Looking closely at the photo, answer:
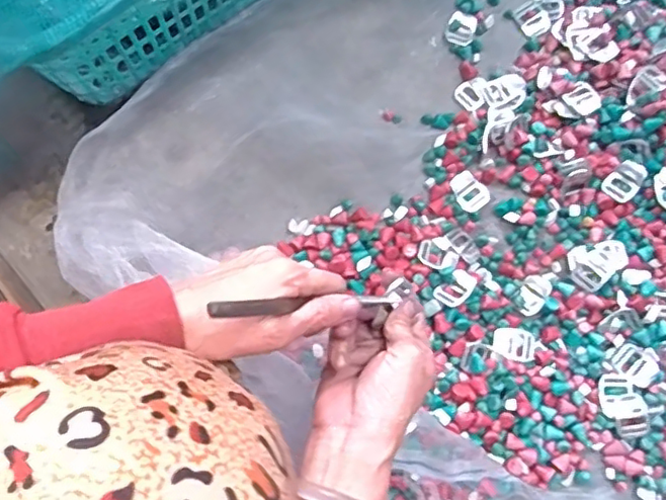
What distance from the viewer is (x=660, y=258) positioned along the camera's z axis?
1.887 ft

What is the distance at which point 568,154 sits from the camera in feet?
2.003

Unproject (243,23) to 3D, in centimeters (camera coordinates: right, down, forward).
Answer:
(-9.1, -22.9, 61.7)

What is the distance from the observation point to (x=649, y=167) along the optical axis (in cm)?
58.4

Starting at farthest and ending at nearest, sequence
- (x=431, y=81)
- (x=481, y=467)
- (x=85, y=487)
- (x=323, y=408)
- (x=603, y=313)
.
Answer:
1. (x=431, y=81)
2. (x=603, y=313)
3. (x=481, y=467)
4. (x=323, y=408)
5. (x=85, y=487)

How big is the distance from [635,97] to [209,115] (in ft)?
1.376

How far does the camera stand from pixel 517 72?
0.643m

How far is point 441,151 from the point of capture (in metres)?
0.623

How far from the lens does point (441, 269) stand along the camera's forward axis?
58.0 centimetres

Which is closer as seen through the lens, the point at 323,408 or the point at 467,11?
the point at 323,408

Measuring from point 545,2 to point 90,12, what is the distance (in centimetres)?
46.8

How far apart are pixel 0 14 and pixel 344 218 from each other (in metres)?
0.332

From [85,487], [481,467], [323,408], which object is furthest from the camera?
[481,467]

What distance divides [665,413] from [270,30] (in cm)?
53.4

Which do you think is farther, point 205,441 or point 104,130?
point 104,130

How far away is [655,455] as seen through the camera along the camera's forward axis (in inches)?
21.54

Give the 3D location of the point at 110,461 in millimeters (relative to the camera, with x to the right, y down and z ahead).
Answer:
(-49, 47, 135)

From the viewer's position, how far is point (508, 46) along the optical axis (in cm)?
65.3

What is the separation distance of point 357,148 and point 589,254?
0.806 feet

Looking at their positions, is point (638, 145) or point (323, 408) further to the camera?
point (638, 145)

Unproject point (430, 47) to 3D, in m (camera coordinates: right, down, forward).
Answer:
(0.105, -0.218, 0.652)

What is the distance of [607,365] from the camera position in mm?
566

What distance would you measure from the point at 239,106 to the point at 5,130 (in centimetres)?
23.9
